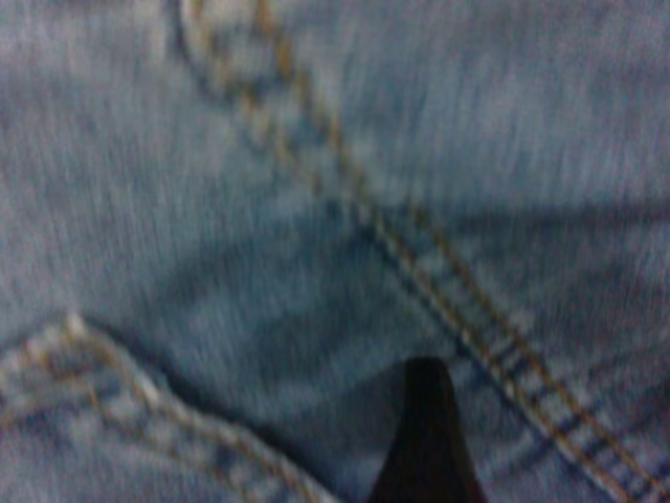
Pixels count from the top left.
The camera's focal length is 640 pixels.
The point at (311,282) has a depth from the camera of 5.1 inches.
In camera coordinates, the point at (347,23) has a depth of 4.7 inches.
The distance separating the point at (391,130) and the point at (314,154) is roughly 0.6 inches.
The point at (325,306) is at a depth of 5.2 inches.
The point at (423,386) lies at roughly 4.4 inches from the camera.
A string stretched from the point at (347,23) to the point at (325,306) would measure 2.2 inches.
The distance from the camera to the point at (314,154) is 4.9 inches.
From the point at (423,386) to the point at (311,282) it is 1.3 inches.
